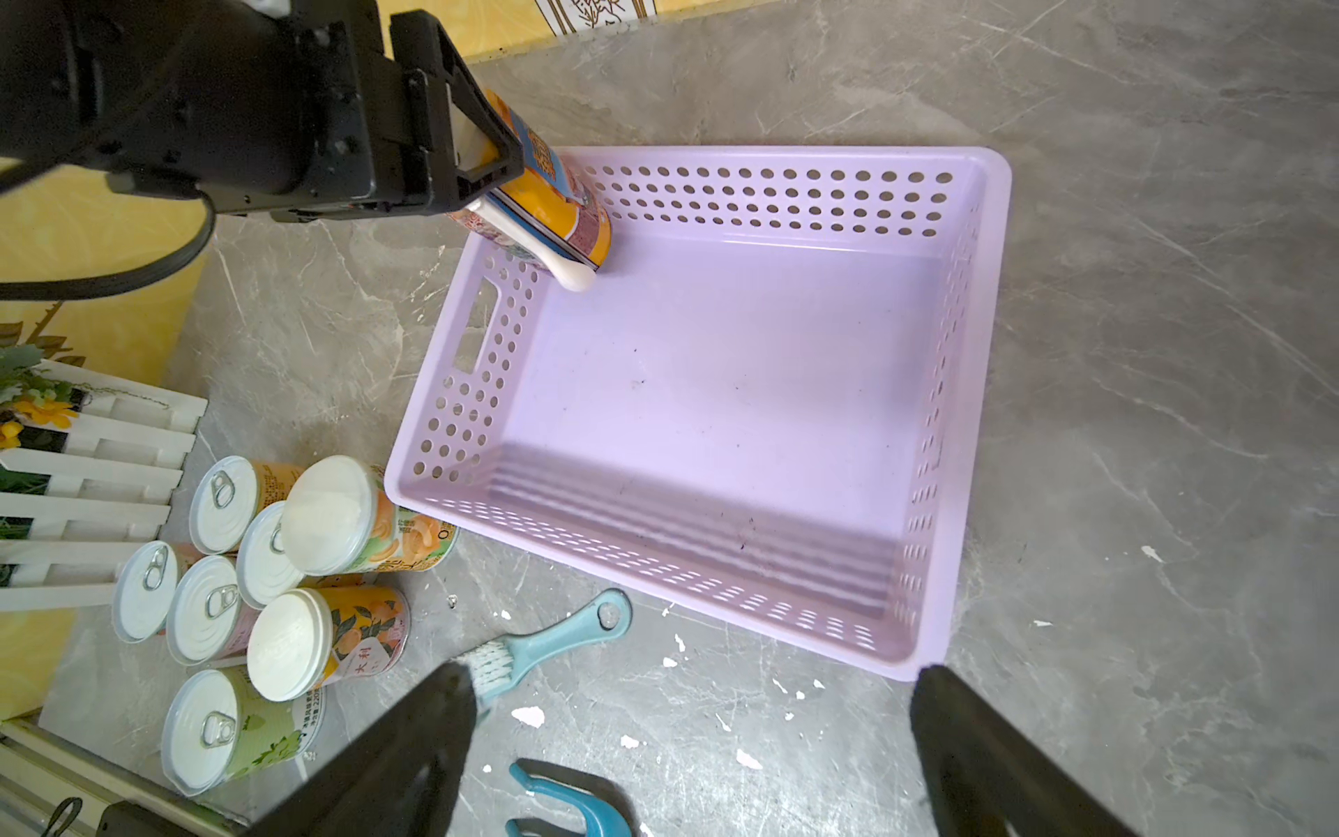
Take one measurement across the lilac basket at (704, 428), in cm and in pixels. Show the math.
Physical size ≈ 34.0 cm
Edges: (432, 339), (978, 419)
Size in the image = √((978 - 432)² + (419 - 339)²) = 552 px
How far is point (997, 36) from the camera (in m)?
0.36
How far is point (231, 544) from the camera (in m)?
0.37
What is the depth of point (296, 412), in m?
0.48
